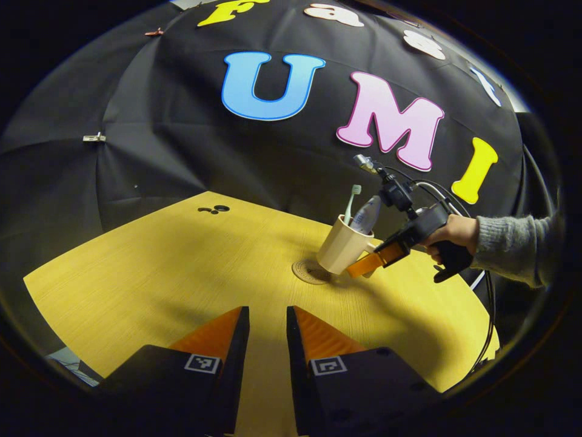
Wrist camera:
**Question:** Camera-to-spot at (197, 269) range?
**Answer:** I'd say 313 mm.

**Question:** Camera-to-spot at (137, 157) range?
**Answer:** I'd say 517 mm.

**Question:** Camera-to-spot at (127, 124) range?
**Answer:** I'd say 433 mm.

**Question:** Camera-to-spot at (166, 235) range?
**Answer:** I'd say 377 mm.

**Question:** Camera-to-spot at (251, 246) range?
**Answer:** I'd say 446 mm.

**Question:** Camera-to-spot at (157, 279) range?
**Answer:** I'd say 252 mm.

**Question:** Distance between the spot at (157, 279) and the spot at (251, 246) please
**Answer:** They're about 234 mm apart.

